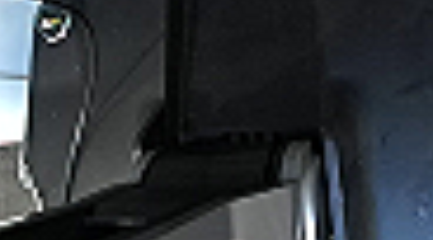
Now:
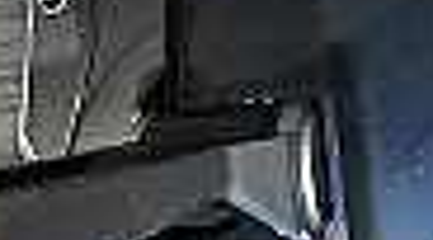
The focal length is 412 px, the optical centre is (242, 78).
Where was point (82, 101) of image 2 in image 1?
[82, 133]
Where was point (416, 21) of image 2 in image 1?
[418, 60]
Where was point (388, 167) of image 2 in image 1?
[390, 209]
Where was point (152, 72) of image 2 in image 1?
[152, 105]
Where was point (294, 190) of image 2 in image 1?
[296, 239]
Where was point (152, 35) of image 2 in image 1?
[153, 66]
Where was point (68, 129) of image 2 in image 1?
[68, 162]
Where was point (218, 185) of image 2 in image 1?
out of view
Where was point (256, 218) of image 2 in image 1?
out of view
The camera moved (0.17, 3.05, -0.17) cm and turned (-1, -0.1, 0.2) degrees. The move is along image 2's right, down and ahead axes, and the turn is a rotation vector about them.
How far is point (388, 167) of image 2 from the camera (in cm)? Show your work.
In image 1: (390, 209)
Lens distortion: small
Without the rotation = (390, 209) rotated by (1, 0.1, -0.2) degrees = (390, 201)
Parallax in y = 201 - 167 = 34 px
Pixels from centre = 201 - 78 = 123 px
Depth = (focal length * move down - pixels from centre * move ahead) / parallax = (412 * 3.05 - 123 * (-0.17)) / 34 = (1256.6 - (-20.91)) / 34 = 1277.51 / 34 = 37.6 cm
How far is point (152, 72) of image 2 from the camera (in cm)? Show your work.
In image 1: (152, 105)
Lens distortion: small
Without the rotation = (152, 105) rotated by (1, 0.1, -0.2) degrees = (153, 98)
Parallax in y = 98 - 72 = 26 px
Pixels from centre = 98 - 78 = 20 px
Depth = (focal length * move down - pixels from centre * move ahead) / parallax = (412 * 3.05 - 20 * (-0.17)) / 26 = (1256.6 - (-3.4)) / 26 = 1260 / 26 = 48.5 cm
